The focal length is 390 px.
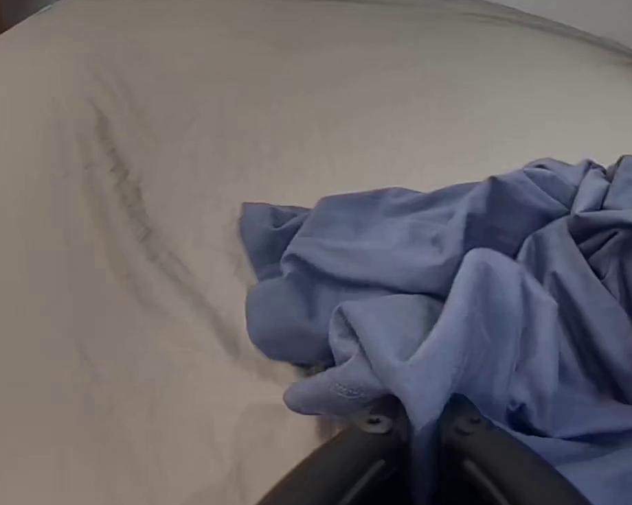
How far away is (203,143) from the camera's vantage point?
0.371 metres

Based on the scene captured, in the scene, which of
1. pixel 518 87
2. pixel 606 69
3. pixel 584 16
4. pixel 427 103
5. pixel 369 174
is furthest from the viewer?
pixel 584 16

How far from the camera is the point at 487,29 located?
725 millimetres

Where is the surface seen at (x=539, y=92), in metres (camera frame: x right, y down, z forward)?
(0.346, -0.261, 0.514)

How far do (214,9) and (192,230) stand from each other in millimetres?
624

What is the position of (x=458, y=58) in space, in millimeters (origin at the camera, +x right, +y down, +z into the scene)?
(225, -329, 570)

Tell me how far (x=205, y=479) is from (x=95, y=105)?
1.423 feet

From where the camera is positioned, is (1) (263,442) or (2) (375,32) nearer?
(1) (263,442)

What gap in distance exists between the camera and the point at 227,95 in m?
0.437

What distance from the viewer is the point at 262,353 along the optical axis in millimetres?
230

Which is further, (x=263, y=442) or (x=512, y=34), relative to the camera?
(x=512, y=34)

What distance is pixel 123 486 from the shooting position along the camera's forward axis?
0.574ft

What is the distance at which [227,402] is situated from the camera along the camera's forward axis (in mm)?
211

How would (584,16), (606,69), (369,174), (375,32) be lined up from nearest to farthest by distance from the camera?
(369,174), (375,32), (606,69), (584,16)

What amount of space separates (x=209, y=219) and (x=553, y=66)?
2.357 ft

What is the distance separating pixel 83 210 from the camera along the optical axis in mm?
307

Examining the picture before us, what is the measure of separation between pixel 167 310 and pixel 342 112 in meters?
0.284

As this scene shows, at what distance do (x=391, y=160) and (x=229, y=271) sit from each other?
0.619 feet

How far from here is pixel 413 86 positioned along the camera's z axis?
18.74 inches

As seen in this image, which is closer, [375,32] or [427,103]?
[427,103]

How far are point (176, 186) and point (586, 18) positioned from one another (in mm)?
1369

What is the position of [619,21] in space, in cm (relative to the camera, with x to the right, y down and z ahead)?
(99.2, -81.6, 89.0)

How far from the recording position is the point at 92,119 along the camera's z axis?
1.323 feet
